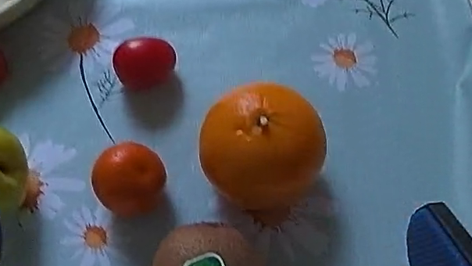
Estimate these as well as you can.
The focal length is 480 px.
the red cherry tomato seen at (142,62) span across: 3.5 centimetres
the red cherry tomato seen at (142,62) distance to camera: 26.2 centimetres
